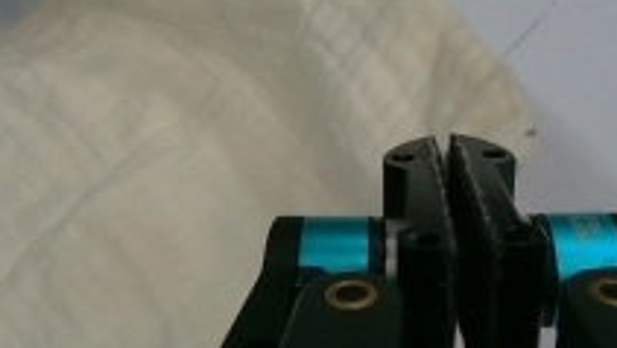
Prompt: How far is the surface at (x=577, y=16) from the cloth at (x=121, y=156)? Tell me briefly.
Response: 17.0 cm or so.

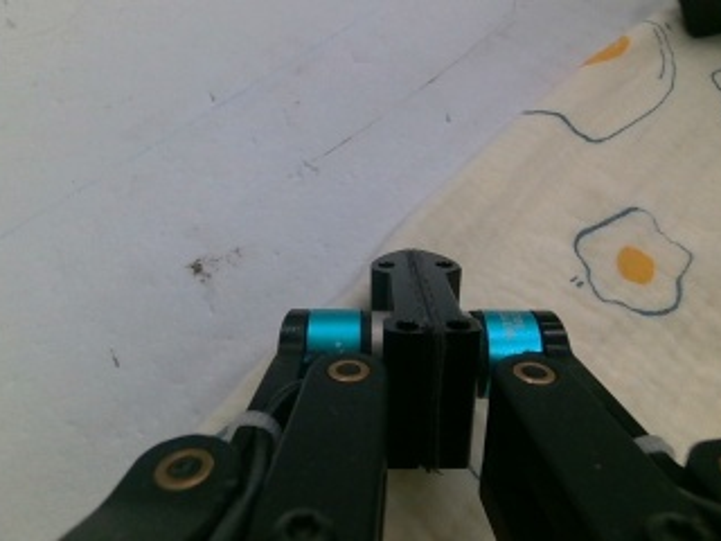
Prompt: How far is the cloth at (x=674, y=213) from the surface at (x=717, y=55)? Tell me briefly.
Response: 8.1 cm or so.

